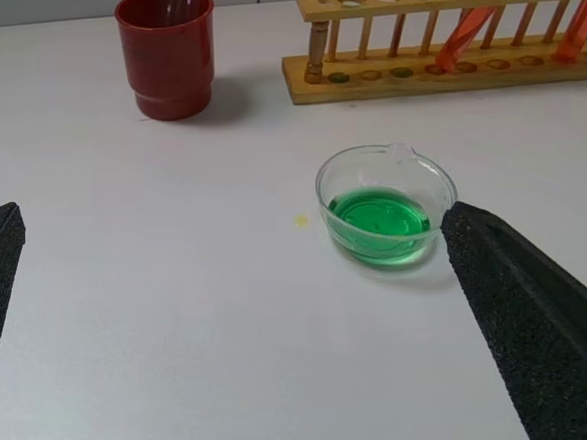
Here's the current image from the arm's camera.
The range from the camera to the yellow drop at 302,220 is 39.5 centimeters.
In camera coordinates, the spot at pixel 220,381 has a depth of 30.3 centimeters.
The spot at pixel 171,315 appears at a camera distance of 33.1 centimeters.
Checking the spot at pixel 274,111 against the spot at pixel 184,201, the farther from the camera turns out to be the spot at pixel 274,111.
The spot at pixel 482,137 has a depth from the camera of 47.3 centimeters.
From the lens, the spot at pixel 333,160 is about 37.9 centimeters away.
